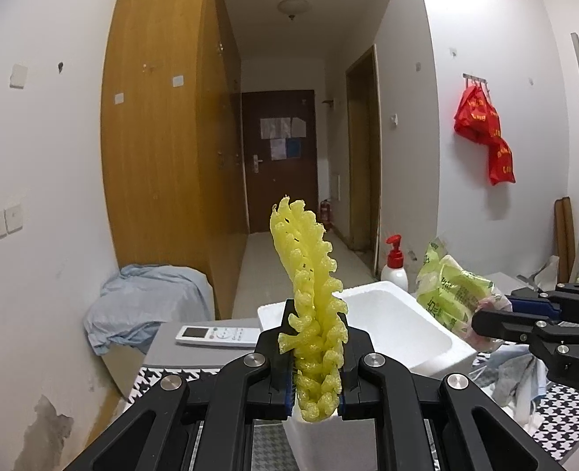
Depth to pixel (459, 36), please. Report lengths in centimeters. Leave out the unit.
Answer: 106.4
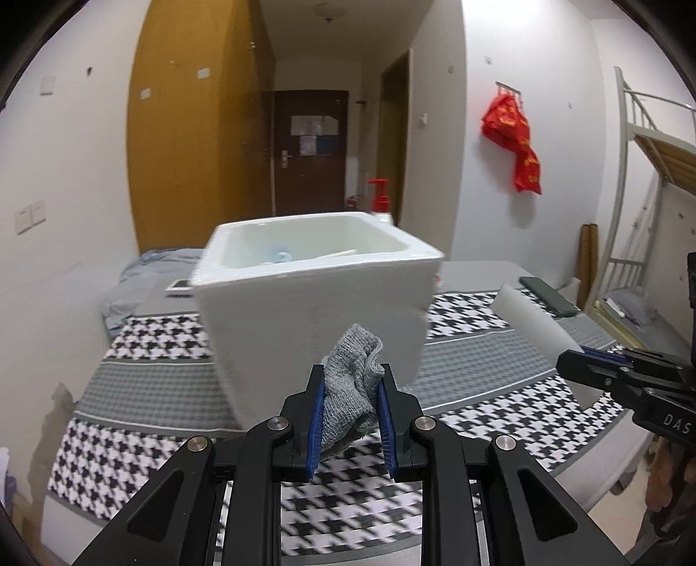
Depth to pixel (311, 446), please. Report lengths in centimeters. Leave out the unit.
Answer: 7.4
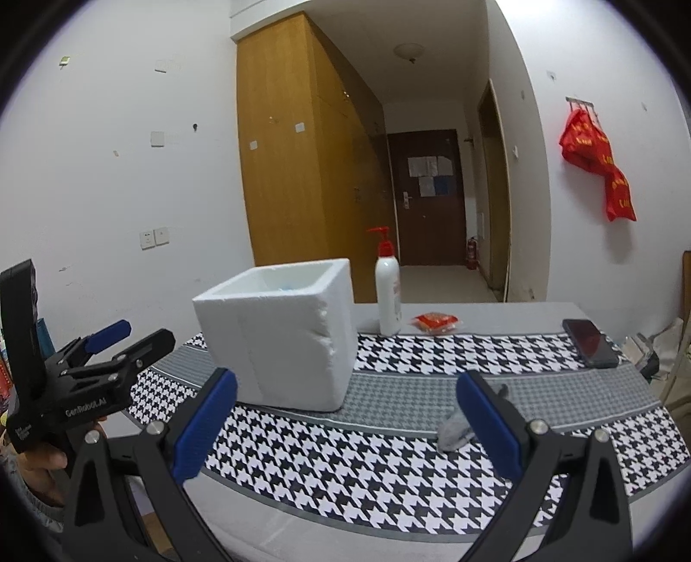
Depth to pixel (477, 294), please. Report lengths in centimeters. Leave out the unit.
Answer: 259.7
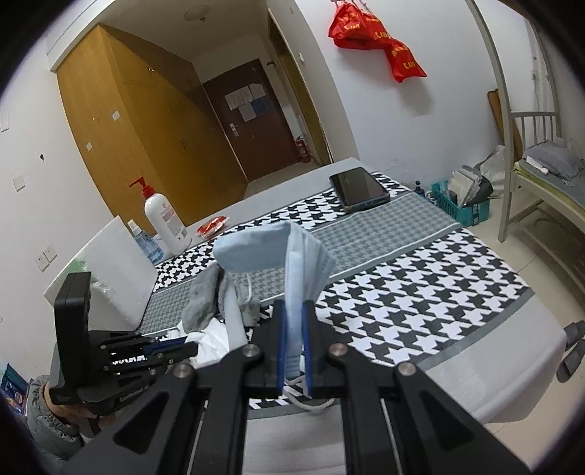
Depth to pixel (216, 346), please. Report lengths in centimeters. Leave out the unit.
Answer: 21.2
